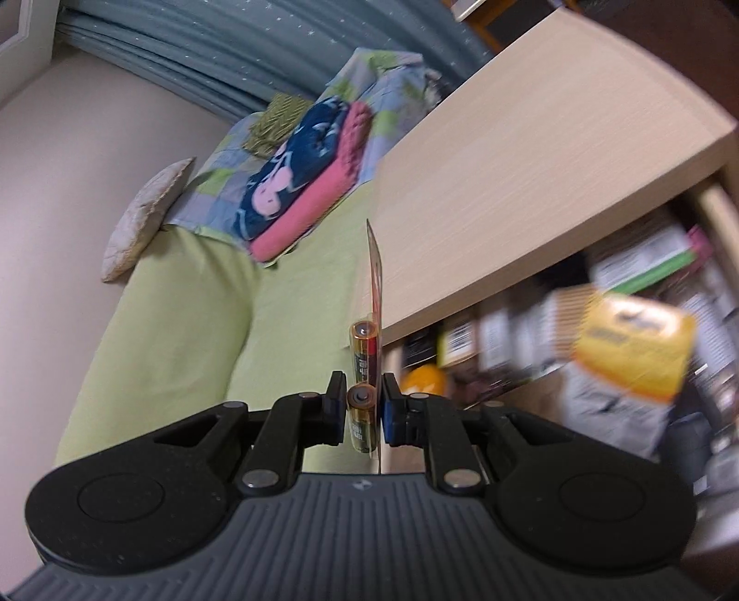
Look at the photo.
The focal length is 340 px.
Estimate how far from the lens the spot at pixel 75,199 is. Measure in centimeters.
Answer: Somewhere near 106.9 centimeters.
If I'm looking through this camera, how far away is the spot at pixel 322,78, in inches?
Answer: It's about 55.0 inches away.
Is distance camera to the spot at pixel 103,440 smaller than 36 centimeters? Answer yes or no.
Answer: no
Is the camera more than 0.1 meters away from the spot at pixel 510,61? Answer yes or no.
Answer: yes
